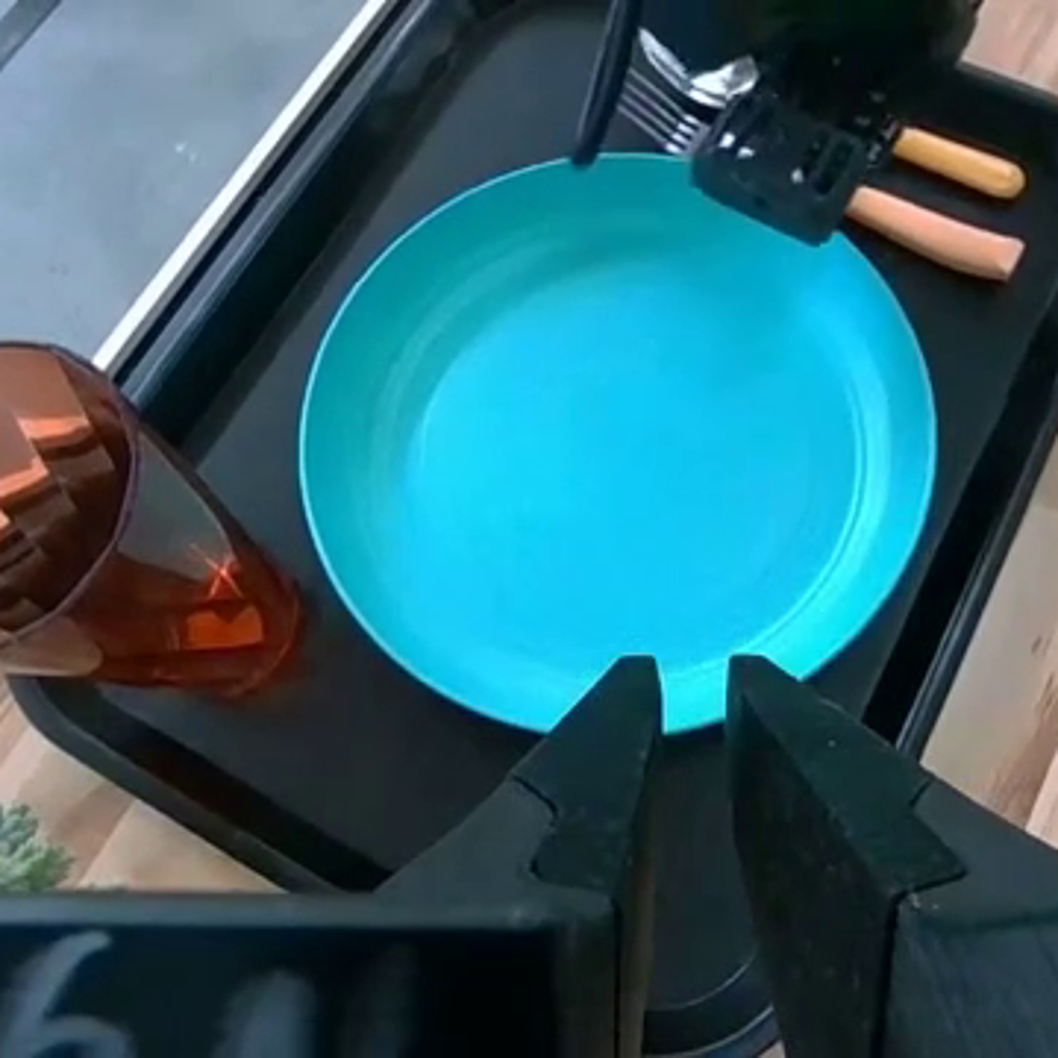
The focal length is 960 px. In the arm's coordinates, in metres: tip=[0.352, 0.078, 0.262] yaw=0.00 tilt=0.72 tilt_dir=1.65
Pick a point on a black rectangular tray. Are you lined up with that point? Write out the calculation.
Black rectangular tray: at (318, 777)
Spot straight below the gripper: (694, 848)
Error right in the picture ≈ -0.146 m
Error up in the picture ≈ 0.027 m
Picture right, in the arm's axes = (cos(yaw), sin(yaw)) = (cos(0.00), sin(0.00)) = (1.000, 0.000)
Picture up, in the arm's axes = (-sin(yaw), cos(yaw)) = (0.000, 1.000)
Move = error right · picture right + error up · picture up = -0.146 · (1.000, 0.000) + 0.027 · (0.000, 1.000) = (-0.146, 0.027) m
Target = tip + move = (0.352, 0.078) + (-0.146, 0.027) = (0.206, 0.105) m
Distance to move = √((-0.146)² + 0.027²) = 0.148 m
Lined up (within 0.02 m)? 0.148 ≥ 0.02, so no
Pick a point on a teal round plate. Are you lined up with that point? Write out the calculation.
Teal round plate: at (618, 412)
Spot straight below the gripper: (694, 848)
Error right in the picture ≈ -0.028 m
Error up in the picture ≈ 0.180 m
Picture right, in the arm's axes = (cos(yaw), sin(yaw)) = (cos(0.00), sin(0.00)) = (1.000, 0.000)
Picture up, in the arm's axes = (-sin(yaw), cos(yaw)) = (0.000, 1.000)
Move = error right · picture right + error up · picture up = -0.028 · (1.000, 0.000) + 0.180 · (0.000, 1.000) = (-0.028, 0.180) m
Target = tip + move = (0.352, 0.078) + (-0.028, 0.180) = (0.324, 0.258) m
Distance to move = √((-0.028)² + 0.180²) = 0.182 m
Lined up (within 0.02 m)? 0.182 ≥ 0.02, so no
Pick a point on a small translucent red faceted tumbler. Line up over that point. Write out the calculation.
Small translucent red faceted tumbler: at (24, 542)
Spot straight below the gripper: (694, 848)
Error right in the picture ≈ -0.210 m
Error up in the picture ≈ 0.087 m
Picture right, in the arm's axes = (cos(yaw), sin(yaw)) = (cos(0.00), sin(0.00)) = (1.000, 0.000)
Picture up, in the arm's axes = (-sin(yaw), cos(yaw)) = (0.000, 1.000)
Move = error right · picture right + error up · picture up = -0.210 · (1.000, 0.000) + 0.087 · (0.000, 1.000) = (-0.210, 0.087) m
Target = tip + move = (0.352, 0.078) + (-0.210, 0.087) = (0.142, 0.165) m
Distance to move = √((-0.210)² + 0.087²) = 0.227 m
Lined up already (within 0.02 m)? 0.227 ≥ 0.02, so no
